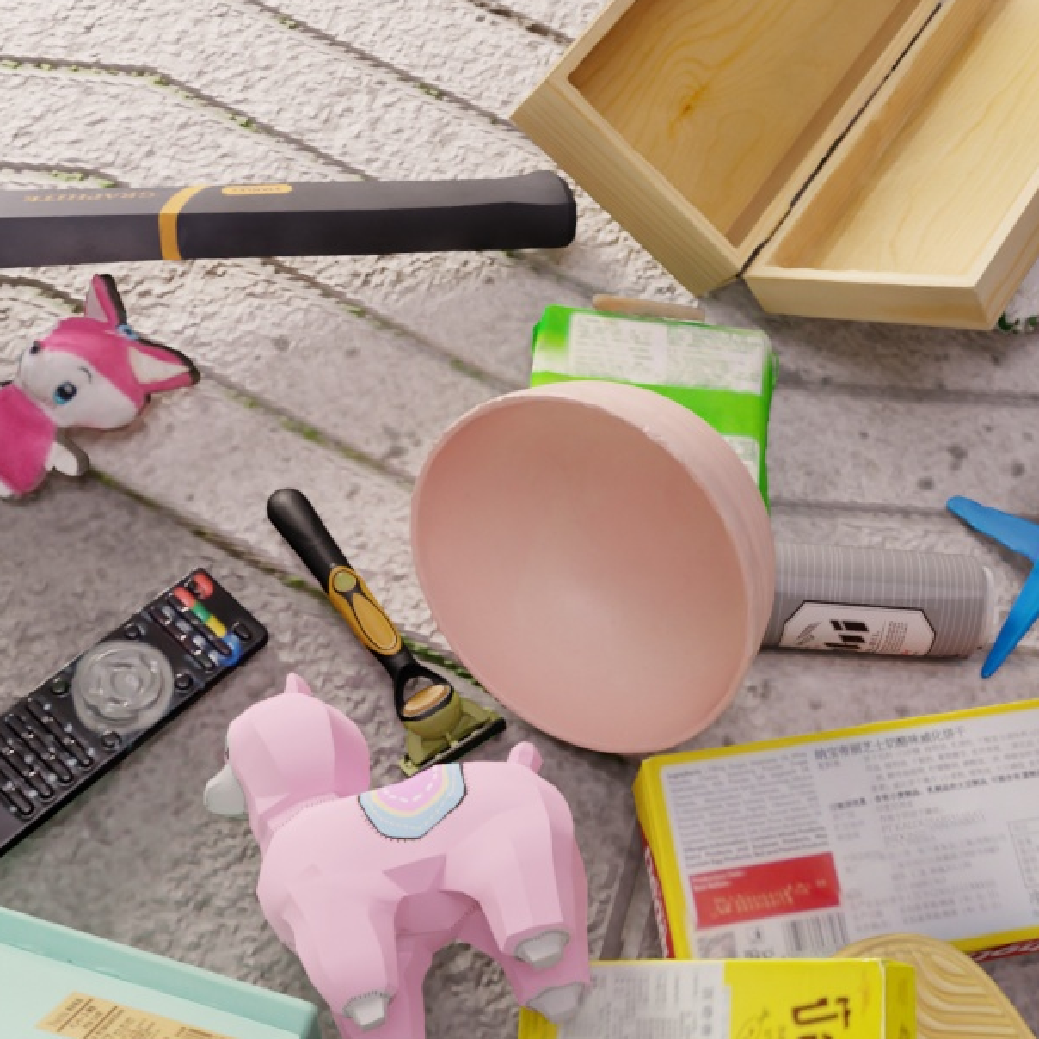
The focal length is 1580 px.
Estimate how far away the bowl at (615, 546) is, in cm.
61.6
